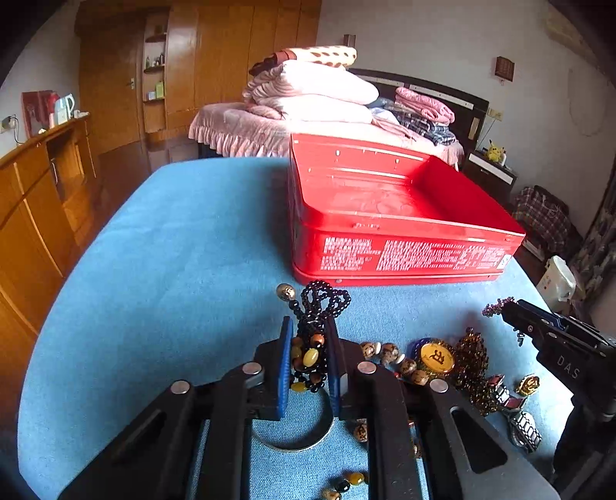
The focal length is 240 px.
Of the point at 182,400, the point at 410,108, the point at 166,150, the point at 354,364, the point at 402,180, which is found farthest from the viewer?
the point at 166,150

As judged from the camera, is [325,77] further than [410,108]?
No

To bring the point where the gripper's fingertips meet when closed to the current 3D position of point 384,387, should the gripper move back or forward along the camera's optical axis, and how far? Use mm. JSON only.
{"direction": "back", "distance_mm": 67}

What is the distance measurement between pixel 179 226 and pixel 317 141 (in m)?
0.221

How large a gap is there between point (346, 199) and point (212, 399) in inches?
11.13

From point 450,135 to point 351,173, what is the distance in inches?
68.70

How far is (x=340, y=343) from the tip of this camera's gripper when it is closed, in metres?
0.043

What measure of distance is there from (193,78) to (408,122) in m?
2.675

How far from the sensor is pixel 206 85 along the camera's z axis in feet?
7.443

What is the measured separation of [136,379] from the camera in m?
0.109

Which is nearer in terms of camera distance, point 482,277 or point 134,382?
point 134,382

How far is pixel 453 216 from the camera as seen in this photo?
0.308 m

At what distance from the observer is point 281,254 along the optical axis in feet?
0.693

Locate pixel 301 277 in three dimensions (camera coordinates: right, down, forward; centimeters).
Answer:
(-0.5, 1.2, 18.3)

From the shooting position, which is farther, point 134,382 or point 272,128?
point 272,128

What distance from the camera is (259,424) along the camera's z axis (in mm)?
107

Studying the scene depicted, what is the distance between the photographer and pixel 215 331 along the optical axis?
148 millimetres

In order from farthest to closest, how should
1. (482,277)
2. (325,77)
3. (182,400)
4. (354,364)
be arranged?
(325,77)
(482,277)
(354,364)
(182,400)

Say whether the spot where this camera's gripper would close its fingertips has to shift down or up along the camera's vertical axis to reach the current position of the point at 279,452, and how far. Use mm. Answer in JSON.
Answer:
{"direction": "down", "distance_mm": 67}

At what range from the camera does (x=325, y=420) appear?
0.113 m

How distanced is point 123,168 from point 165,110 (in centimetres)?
106.8

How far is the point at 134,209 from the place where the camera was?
24.7 cm

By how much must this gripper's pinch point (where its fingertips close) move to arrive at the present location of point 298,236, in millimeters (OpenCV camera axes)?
(-7, -54, 42)

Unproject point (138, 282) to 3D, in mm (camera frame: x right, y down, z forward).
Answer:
(-146, 18, 166)

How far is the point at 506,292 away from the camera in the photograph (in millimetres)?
205

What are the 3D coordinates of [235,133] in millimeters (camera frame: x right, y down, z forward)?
(-423, -751, 1191)

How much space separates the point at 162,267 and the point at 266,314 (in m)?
0.107
